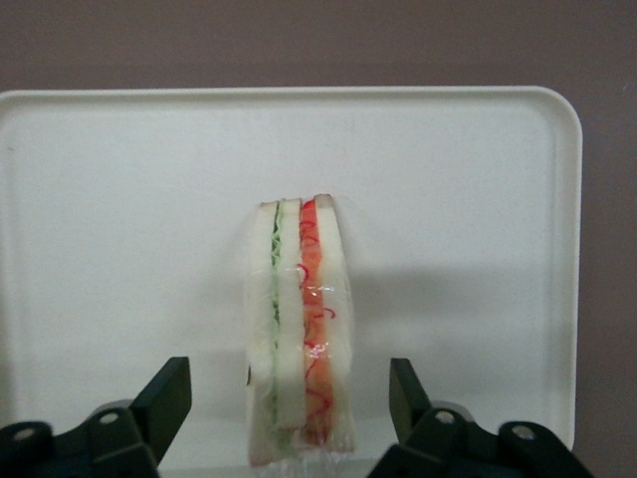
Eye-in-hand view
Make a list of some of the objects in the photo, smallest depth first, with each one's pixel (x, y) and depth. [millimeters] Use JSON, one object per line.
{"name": "wrapped sandwich", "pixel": [300, 315], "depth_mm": 194}
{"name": "white tray", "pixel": [126, 215], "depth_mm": 243}

